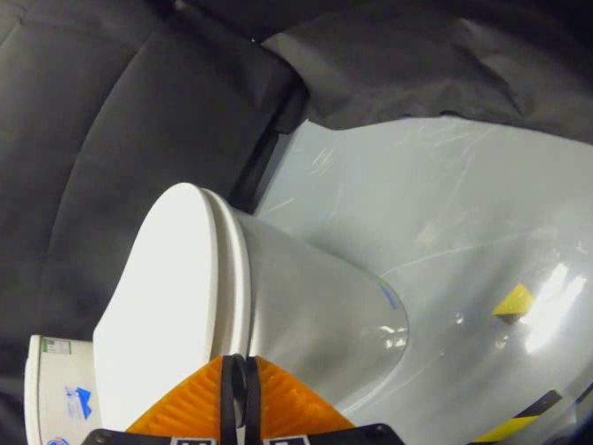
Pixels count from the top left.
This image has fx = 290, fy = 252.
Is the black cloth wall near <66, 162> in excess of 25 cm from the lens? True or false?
true
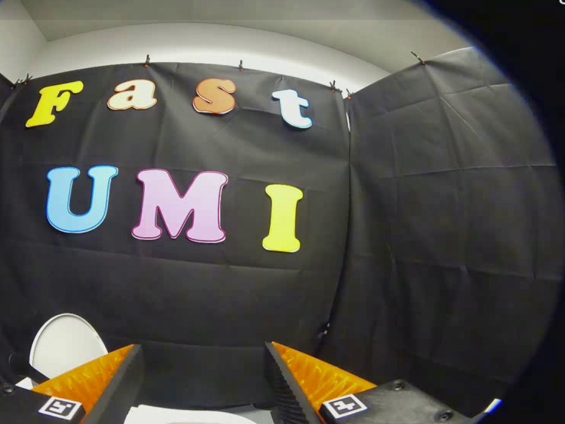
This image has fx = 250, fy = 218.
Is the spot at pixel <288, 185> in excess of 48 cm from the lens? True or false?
true
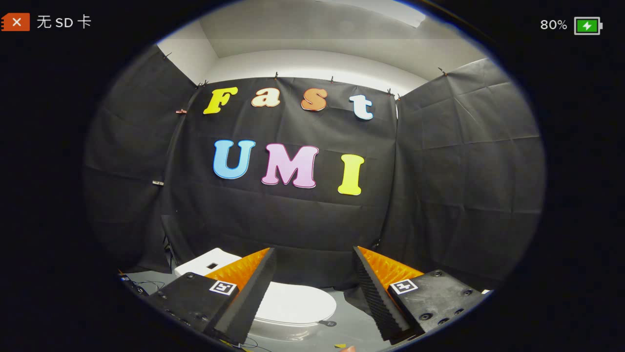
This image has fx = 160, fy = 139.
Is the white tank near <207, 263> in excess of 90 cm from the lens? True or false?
false
